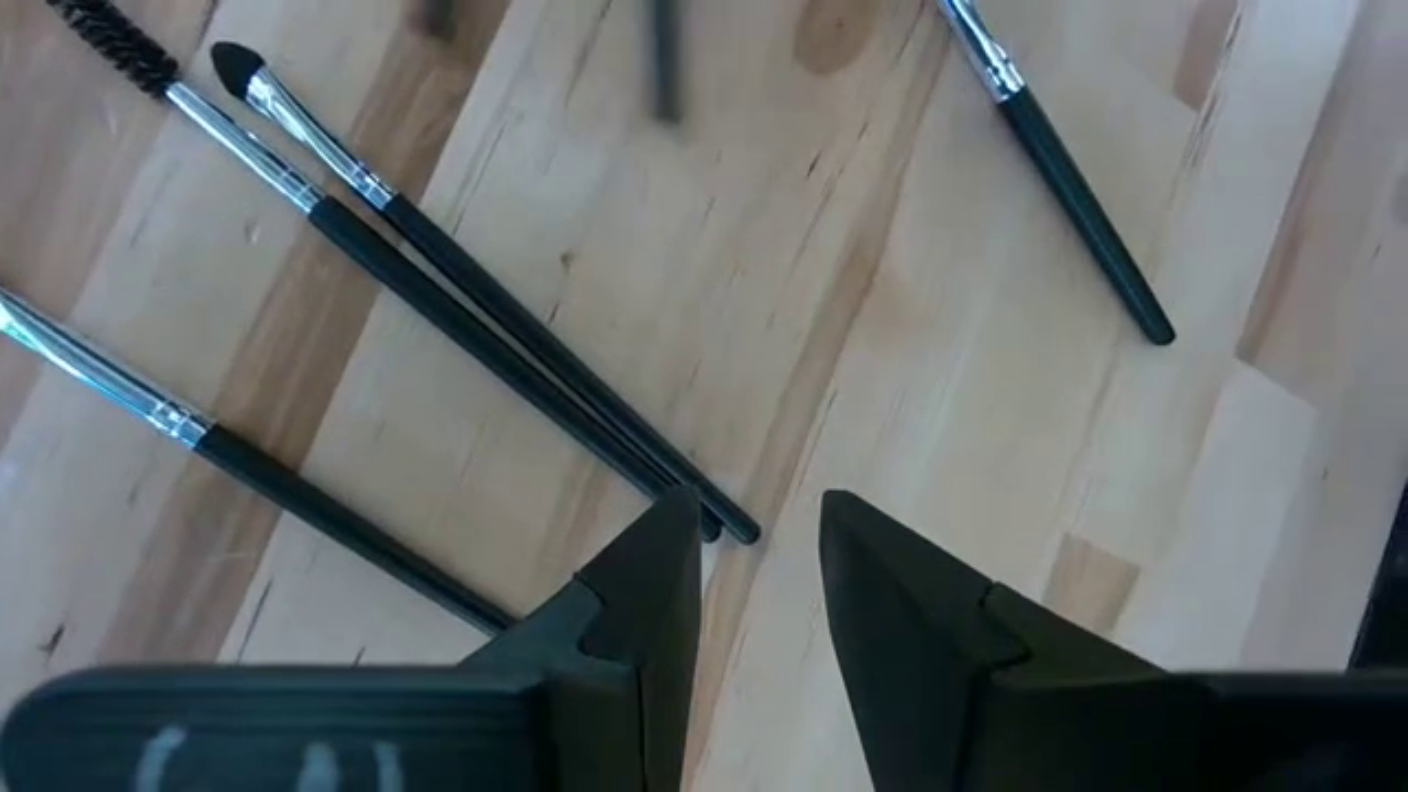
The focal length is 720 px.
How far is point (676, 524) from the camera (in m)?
0.090
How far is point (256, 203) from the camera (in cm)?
13.1
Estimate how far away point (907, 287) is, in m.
0.176
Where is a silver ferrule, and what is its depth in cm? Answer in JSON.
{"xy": [236, 139], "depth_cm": 12.8}
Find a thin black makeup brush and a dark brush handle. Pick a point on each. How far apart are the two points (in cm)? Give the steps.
Thin black makeup brush: pixel (251, 80), depth ~ 12.7 cm
Dark brush handle: pixel (1028, 122), depth ~ 17.9 cm
Difference across the image ~ 16.3 cm
Depth difference = 17.9 - 12.7 = 5.2 cm
Distance = sqrt(difference across the image**2 + depth difference**2) = sqrt(16.3**2 + 5.2**2) = 17.1 cm
